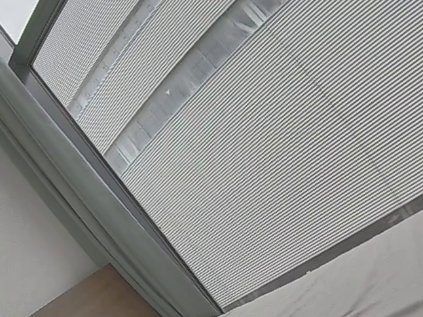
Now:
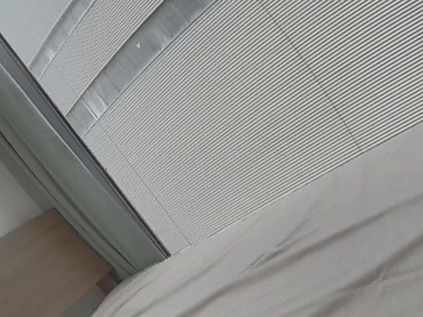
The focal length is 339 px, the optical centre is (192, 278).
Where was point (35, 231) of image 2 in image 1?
[94, 287]
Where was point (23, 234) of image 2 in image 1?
[83, 290]
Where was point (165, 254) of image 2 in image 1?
[217, 309]
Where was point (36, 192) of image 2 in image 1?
[91, 247]
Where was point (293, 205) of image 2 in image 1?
[349, 269]
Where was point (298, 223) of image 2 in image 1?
[361, 291]
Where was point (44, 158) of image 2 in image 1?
[102, 218]
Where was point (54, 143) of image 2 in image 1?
[112, 204]
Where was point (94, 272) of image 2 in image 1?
out of view
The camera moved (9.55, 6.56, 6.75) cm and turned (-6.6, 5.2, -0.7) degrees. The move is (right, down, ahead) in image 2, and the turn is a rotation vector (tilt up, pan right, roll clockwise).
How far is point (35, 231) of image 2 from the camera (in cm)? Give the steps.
In image 1: (94, 287)
Lens distortion: too large to triangulate
Depth ≈ 134.5 cm
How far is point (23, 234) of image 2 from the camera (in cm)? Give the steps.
In image 1: (83, 290)
Lens distortion: too large to triangulate
Depth ≈ 130.4 cm
